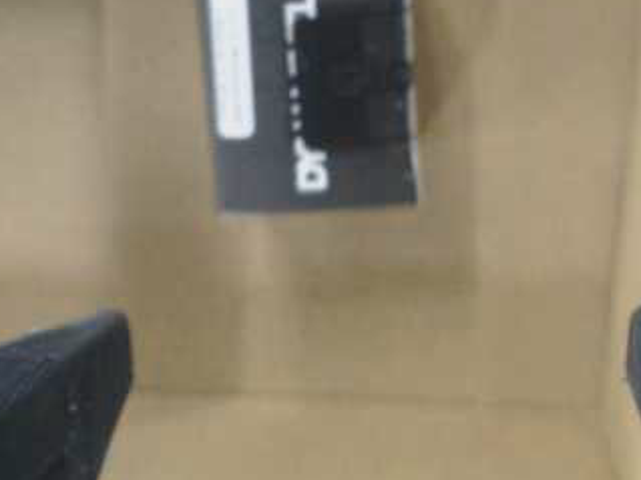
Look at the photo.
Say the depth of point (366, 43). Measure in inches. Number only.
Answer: 11.6
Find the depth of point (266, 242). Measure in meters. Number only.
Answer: 0.363
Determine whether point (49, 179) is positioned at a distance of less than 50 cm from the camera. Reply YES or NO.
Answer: YES
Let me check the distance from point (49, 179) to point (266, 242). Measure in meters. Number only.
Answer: 0.062
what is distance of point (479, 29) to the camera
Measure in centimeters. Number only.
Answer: 34.5
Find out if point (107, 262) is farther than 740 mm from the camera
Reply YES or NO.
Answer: NO
